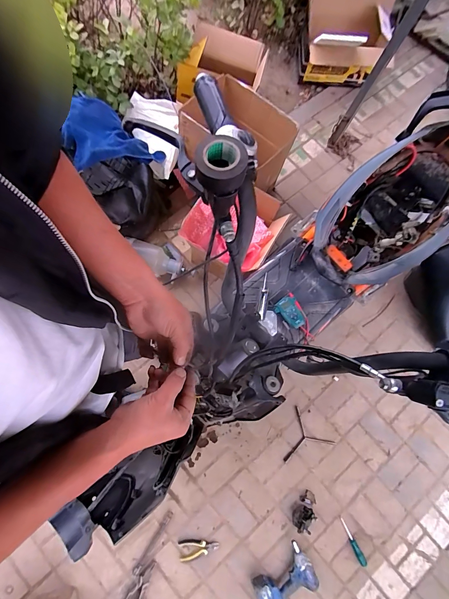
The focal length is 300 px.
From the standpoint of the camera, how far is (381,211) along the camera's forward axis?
99.5 centimetres

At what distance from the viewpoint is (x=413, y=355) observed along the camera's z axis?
0.39 m

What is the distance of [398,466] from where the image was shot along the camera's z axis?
1311 millimetres

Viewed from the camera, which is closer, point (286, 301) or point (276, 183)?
point (286, 301)

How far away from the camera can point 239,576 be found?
3.778ft

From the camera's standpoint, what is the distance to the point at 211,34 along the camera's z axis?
1674 mm

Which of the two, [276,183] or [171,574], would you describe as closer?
[171,574]

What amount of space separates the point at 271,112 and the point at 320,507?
5.617ft

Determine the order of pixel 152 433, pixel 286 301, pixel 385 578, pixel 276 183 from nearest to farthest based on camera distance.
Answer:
pixel 152 433, pixel 286 301, pixel 385 578, pixel 276 183

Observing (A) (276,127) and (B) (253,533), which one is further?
(A) (276,127)

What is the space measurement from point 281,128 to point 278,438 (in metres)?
1.38

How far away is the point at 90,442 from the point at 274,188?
164.8 centimetres

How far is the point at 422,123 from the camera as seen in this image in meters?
0.93

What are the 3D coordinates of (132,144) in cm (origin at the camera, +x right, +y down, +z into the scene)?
(-35.6, -57.9, 118.7)

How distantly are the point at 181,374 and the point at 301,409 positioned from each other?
1.11m

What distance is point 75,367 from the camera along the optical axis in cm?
32.7

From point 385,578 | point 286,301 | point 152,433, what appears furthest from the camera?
point 385,578

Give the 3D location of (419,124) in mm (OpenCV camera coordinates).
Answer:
(538, -480, 928)

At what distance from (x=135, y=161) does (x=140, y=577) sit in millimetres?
1659

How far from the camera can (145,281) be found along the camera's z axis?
15.39 inches

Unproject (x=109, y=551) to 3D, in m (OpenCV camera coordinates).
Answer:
(-0.485, 1.061, 1.151)

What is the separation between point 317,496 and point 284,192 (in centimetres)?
149.3
